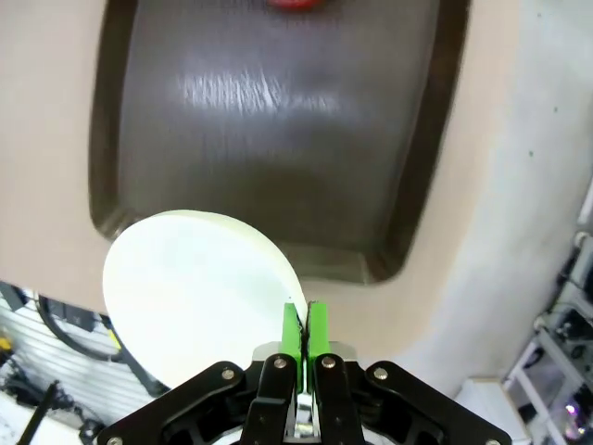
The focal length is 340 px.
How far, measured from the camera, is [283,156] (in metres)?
0.272

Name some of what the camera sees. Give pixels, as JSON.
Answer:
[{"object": "red cup", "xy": [295, 3]}]

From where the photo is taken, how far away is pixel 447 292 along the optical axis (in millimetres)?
1320

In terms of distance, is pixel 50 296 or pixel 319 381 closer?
pixel 319 381

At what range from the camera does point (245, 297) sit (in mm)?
175

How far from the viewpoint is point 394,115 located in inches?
10.18

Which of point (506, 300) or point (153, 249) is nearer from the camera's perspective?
point (153, 249)

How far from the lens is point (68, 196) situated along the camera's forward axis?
28.2 centimetres

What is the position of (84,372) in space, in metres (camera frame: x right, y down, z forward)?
(-0.471, 0.310, 0.581)

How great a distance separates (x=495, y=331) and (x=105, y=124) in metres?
1.721

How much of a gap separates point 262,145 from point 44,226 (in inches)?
10.23

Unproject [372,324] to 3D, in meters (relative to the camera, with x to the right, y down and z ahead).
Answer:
(0.076, 0.102, 0.346)

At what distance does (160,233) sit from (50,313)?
0.579 meters

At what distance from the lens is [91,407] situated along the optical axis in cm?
62.9

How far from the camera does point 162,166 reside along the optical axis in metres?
0.275

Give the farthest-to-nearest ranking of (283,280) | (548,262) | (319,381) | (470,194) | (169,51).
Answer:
(548,262)
(470,194)
(169,51)
(283,280)
(319,381)

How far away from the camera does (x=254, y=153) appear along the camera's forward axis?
271mm

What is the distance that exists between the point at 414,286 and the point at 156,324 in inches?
9.86
